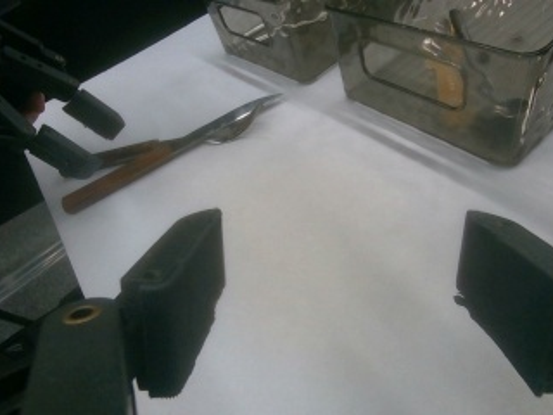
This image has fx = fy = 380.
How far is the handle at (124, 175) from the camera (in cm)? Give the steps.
Actual size: about 9.4 cm
Endpoints: (65, 207), (170, 151)
Size in the image = sqrt((170 - 65)^2 + (207 - 151)^2) = 119 px
Distance from the camera = focal length * actual size / size in the image = 380 * 9.4 / 119 = 30.0 cm
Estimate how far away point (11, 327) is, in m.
1.099
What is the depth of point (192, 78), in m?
0.408
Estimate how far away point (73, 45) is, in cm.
102.5
